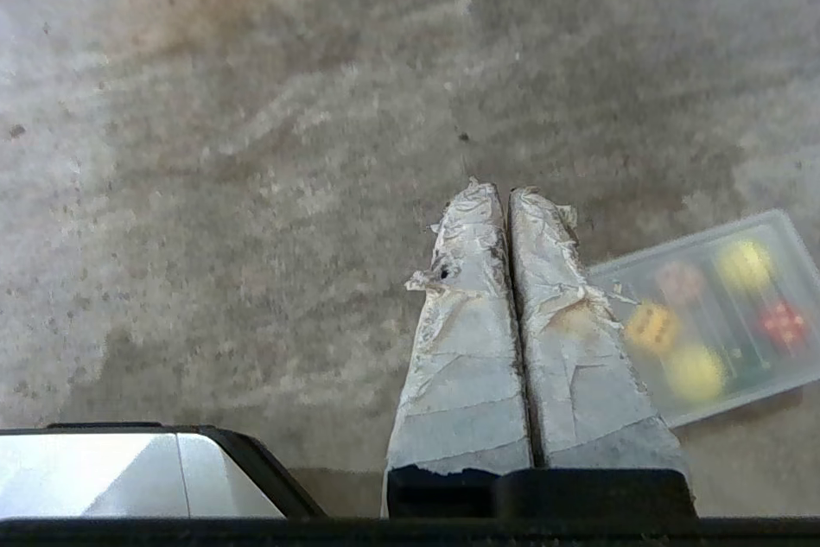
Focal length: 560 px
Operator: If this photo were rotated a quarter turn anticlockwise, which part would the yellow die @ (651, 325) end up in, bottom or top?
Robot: top
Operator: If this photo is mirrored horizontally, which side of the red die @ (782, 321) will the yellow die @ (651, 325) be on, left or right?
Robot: right
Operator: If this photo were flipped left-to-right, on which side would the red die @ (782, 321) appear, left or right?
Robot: left
